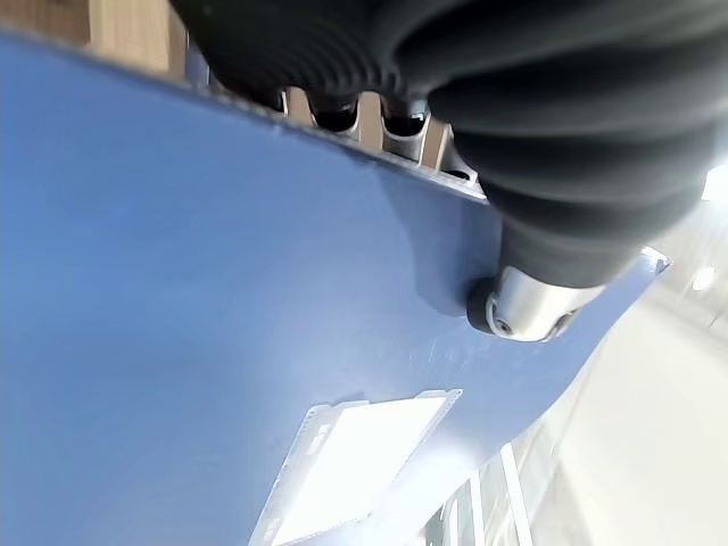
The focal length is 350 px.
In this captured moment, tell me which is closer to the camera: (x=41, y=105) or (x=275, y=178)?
(x=41, y=105)

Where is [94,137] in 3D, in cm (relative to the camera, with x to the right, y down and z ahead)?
(-4.0, -2.2, 5.1)

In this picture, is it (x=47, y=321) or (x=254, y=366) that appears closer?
(x=47, y=321)

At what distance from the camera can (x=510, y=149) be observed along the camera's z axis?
60 mm

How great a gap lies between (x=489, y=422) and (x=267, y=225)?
15.6cm

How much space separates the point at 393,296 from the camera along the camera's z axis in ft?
0.319

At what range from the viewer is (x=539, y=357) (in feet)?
0.540

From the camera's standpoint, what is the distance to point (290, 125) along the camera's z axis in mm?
63

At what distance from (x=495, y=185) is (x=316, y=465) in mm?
110

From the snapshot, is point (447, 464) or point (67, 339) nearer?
point (67, 339)

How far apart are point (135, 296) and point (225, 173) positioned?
2.9 centimetres

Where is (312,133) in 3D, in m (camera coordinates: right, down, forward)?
(-0.011, -0.029, 0.065)

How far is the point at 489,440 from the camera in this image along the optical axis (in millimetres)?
193

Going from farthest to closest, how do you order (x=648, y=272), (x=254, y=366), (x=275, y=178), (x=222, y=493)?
(x=648, y=272) > (x=222, y=493) > (x=254, y=366) > (x=275, y=178)

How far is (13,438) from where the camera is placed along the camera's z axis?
0.227ft

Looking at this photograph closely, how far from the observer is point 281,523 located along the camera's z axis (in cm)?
14.1

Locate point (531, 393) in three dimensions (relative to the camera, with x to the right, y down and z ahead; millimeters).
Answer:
(81, 51, 182)

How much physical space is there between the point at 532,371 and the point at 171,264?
0.521ft

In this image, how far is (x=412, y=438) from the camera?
0.150 meters

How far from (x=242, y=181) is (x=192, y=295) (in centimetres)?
2.5

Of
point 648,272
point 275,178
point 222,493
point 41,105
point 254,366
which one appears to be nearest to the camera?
point 41,105

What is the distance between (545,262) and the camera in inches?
3.06

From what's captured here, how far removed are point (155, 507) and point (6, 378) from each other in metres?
0.059
